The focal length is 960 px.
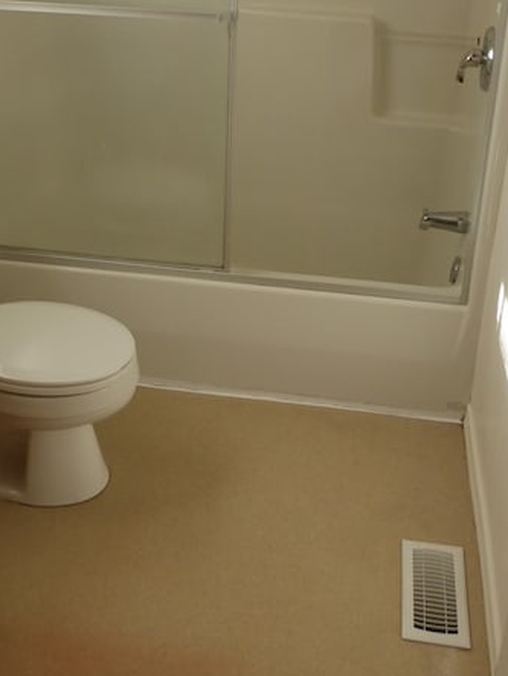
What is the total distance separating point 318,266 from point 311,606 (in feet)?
3.21

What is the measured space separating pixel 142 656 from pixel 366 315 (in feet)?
3.63

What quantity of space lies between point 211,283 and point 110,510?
709 mm

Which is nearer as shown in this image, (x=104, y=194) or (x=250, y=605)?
(x=250, y=605)

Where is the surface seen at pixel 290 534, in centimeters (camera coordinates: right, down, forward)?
(8, 47, 239)

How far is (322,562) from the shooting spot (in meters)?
2.32

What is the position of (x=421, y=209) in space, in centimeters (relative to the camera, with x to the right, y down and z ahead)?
(49, -37, 279)

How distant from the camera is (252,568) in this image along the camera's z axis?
2.29 m

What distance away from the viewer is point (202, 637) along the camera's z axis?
212 cm

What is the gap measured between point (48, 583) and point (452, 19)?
176cm

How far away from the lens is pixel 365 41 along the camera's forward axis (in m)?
2.69

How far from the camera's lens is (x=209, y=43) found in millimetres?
2546

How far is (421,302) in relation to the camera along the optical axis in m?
2.67

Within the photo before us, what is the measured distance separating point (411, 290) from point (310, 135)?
21.2 inches

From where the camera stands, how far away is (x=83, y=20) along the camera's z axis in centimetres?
257

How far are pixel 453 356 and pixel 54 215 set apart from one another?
1231mm

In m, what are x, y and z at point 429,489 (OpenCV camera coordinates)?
(0.44, 0.38, 2.56)

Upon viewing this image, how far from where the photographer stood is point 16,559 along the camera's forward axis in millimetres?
2273

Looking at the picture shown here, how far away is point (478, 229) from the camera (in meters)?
2.55

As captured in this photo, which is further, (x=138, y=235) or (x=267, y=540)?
(x=138, y=235)

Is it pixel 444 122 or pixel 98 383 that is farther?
pixel 444 122
